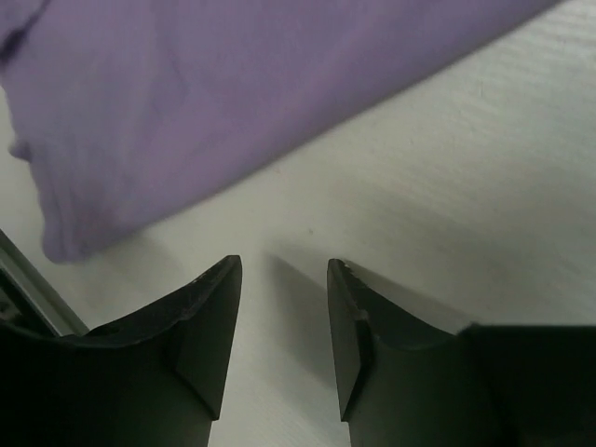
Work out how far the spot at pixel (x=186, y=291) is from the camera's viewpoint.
approximately 10.6 cm

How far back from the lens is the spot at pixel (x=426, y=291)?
approximately 12.9 cm

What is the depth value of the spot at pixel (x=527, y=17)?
approximately 9.8 cm

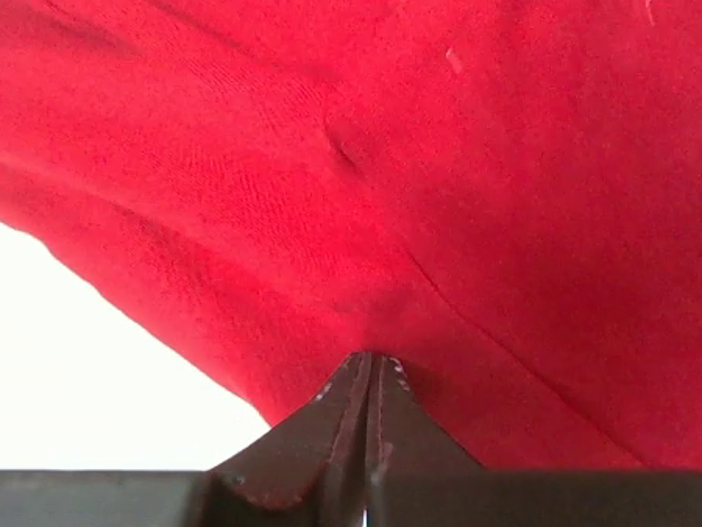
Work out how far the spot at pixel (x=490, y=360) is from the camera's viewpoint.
approximately 12.7 cm

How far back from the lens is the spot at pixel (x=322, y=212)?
approximately 13.3 cm

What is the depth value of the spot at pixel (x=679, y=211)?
approximately 10.6 cm

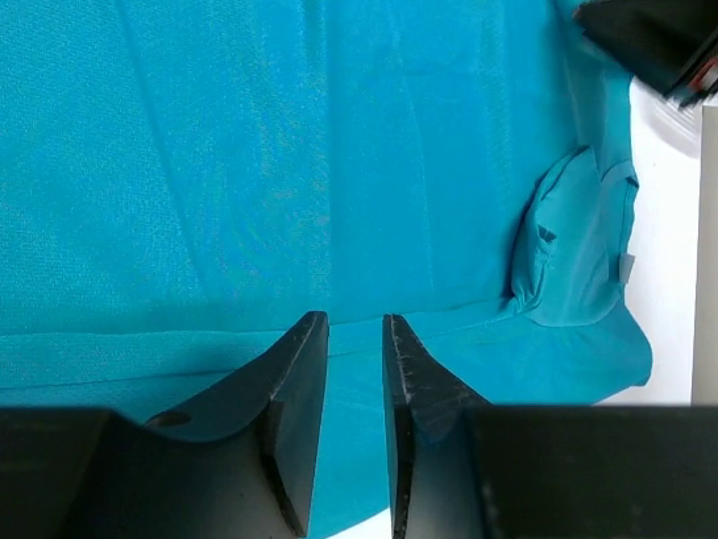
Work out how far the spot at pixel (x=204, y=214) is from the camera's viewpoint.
approximately 17.9 cm

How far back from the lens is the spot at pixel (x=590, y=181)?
approximately 37.5 cm

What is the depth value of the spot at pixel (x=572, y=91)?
approximately 36.8 cm

